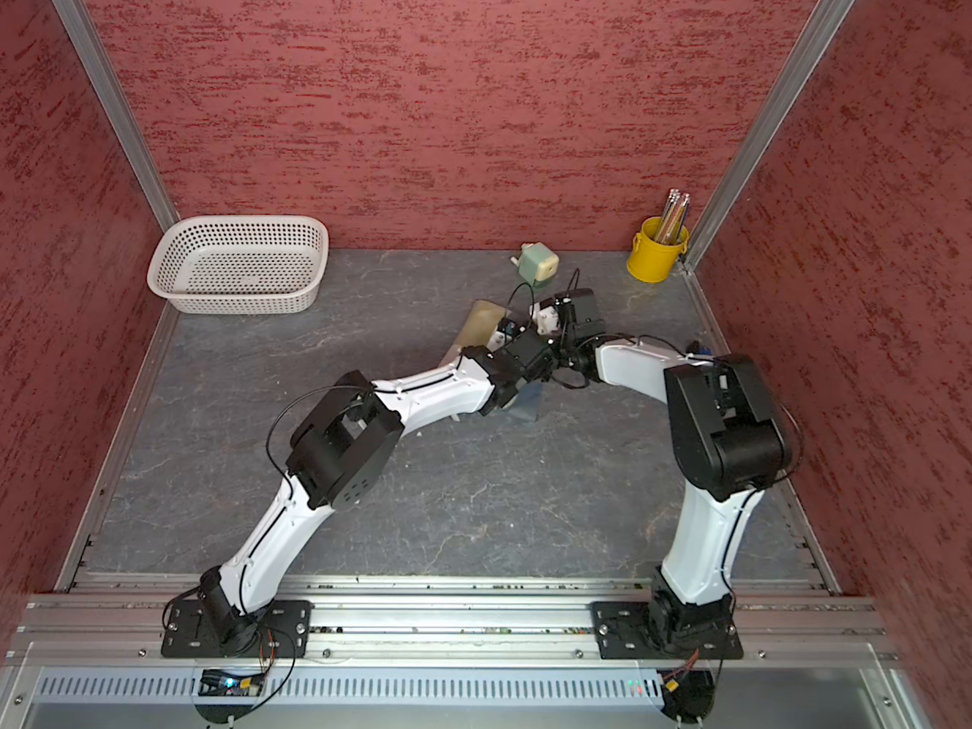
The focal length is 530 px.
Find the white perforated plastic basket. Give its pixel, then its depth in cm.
(266, 262), 121.1 cm
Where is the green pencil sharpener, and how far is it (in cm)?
(536, 264), 112.6 cm
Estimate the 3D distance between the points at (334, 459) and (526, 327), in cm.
36.3
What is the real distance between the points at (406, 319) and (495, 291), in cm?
21.0
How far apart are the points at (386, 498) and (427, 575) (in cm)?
13.3
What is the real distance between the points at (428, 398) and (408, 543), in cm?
34.6
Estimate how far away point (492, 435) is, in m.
0.950
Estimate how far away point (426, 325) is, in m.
1.112
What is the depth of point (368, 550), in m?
0.828
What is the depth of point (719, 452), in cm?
52.5
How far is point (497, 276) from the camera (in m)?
1.199
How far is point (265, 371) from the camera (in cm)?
102.8
